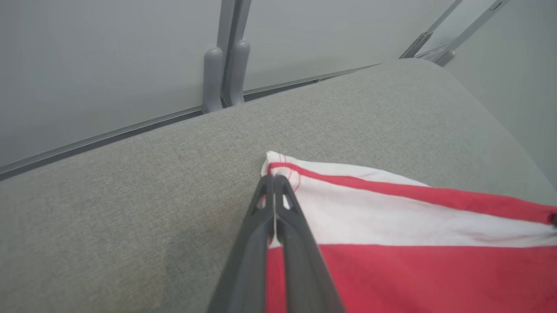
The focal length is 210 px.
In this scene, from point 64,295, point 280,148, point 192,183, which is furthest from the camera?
point 280,148

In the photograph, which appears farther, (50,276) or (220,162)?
(220,162)

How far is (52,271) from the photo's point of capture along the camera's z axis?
114mm

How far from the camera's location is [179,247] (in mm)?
142

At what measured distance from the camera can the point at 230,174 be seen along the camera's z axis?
184 millimetres

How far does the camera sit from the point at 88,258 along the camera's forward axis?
12.3cm

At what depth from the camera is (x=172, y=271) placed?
0.135m

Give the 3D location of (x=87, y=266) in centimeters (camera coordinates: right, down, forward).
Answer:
(-11.3, 5.9, 12.1)

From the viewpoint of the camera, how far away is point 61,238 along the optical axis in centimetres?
12.3

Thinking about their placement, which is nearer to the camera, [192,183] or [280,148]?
[192,183]

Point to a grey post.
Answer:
(226, 56)

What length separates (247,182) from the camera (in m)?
0.184

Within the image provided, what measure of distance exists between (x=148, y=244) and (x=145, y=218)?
0.019m

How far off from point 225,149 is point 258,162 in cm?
3.3

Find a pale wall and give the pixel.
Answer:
(108, 65)

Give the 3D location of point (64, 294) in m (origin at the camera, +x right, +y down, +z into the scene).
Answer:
(-0.120, 0.071, 0.111)

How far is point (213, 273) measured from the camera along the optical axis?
14.2cm

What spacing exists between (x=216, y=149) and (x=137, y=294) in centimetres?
11.9

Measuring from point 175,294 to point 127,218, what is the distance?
0.059m
